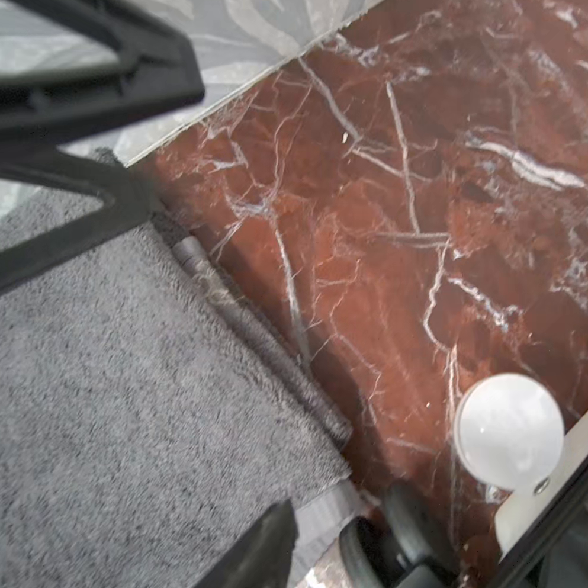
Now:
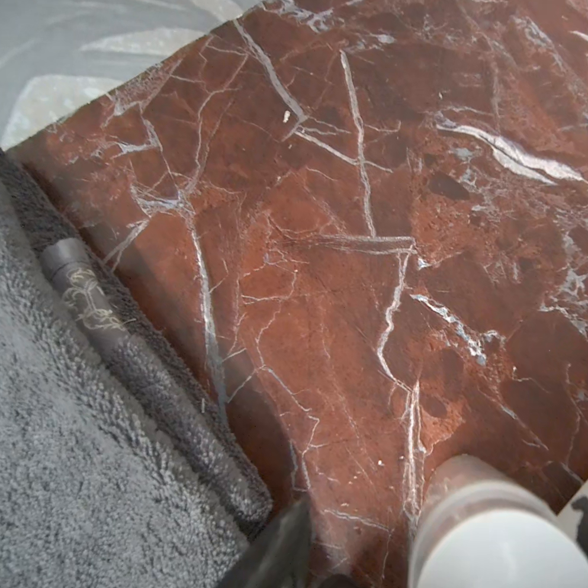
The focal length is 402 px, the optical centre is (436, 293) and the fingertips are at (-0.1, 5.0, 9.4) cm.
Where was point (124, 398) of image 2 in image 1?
[248, 351]
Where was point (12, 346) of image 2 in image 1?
[161, 316]
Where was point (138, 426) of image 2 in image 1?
[261, 370]
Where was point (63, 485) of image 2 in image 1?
[205, 414]
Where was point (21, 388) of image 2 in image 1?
[170, 346]
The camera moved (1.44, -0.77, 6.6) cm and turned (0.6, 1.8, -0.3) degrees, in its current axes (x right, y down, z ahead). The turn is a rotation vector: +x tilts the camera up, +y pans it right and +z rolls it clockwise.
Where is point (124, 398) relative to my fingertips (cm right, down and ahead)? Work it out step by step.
Match in image 1: (248, 351)
Lens distortion: small
Without the rotation = (248, 351) rotated by (-0.6, -1.8, 0.3) degrees = (232, 355)
Disparity in x = 232 − 124 = 108 px
Pixels from centre = 232 − 436 = -204 px
Depth = (focal length × move right − pixels from centre × move ahead) ÷ disparity = (402 × 1.44 − (-204) × 6.6) ÷ 108 = (578.88 − (-1346.4)) ÷ 108 = 1925.28 ÷ 108 = 17.8 cm
Right of the camera ≈ -13.8 cm
Down from the camera ≈ 4.4 cm
From the fingertips = (right, down, depth) − fingertips = (-13.8, 4.4, 17.8) − (-0.1, 5.0, 9.4) = (-13.7, -0.6, 8.4) cm
Between the fingers? no
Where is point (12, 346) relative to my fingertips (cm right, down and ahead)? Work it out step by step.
Match in image 1: (161, 316)
Lens distortion: small
Without the rotation = (161, 316) rotated by (-0.6, -1.8, 0.3) degrees = (142, 319)
Disparity in x = 142 − 12 = 130 px
Pixels from centre = 142 − 436 = -294 px
Depth = (focal length × move right − pixels from centre × move ahead) ÷ disparity = (402 × 1.44 − (-294) × 6.6) ÷ 130 = (578.88 − (-1940.4)) ÷ 130 = 2519.28 ÷ 130 = 19.4 cm
Right of the camera ≈ -20.5 cm
Down from the camera ≈ 2.4 cm
From the fingertips = (right, down, depth) − fingertips = (-20.5, 2.4, 19.4) − (-0.1, 5.0, 9.4) = (-20.4, -2.6, 10.0) cm
Between the fingers? no
